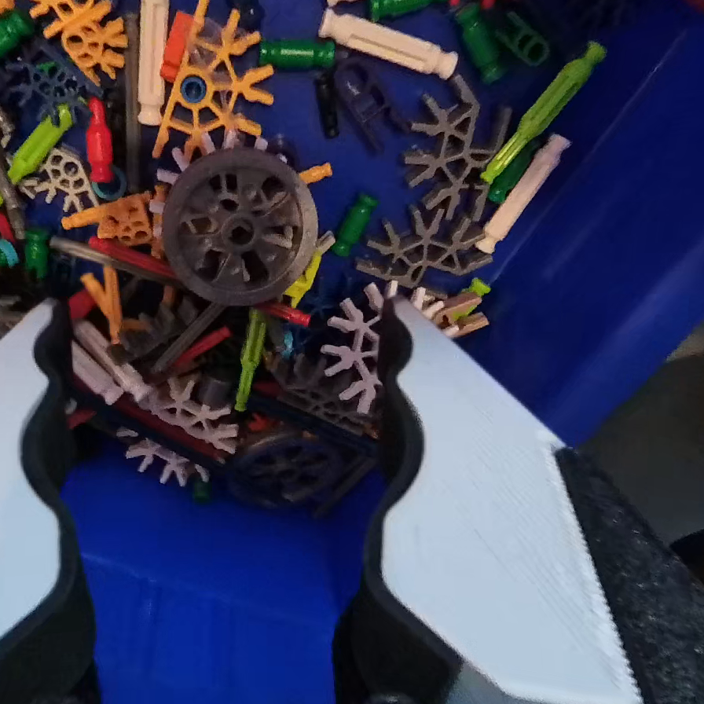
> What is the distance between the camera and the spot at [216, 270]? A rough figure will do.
roughly 16 cm
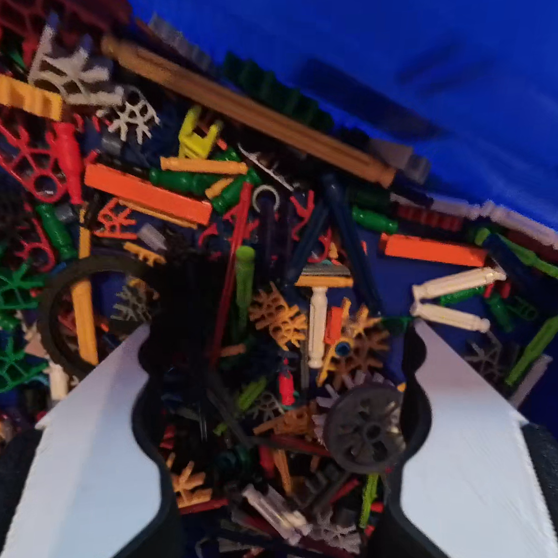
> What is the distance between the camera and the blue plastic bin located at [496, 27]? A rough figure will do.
roughly 7 cm
